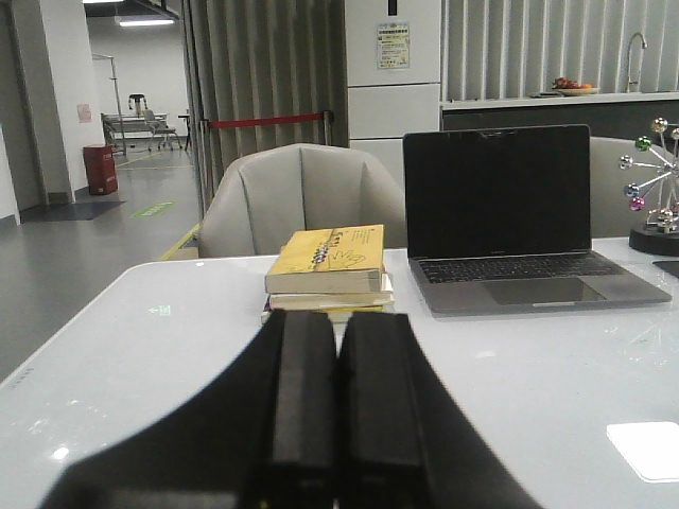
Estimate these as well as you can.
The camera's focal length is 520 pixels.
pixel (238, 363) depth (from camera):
9 centimeters.
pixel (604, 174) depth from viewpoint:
113 centimeters.
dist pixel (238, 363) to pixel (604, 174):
119 centimeters.
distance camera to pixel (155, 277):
85 centimeters.
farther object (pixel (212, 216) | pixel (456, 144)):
Pixel (212, 216).
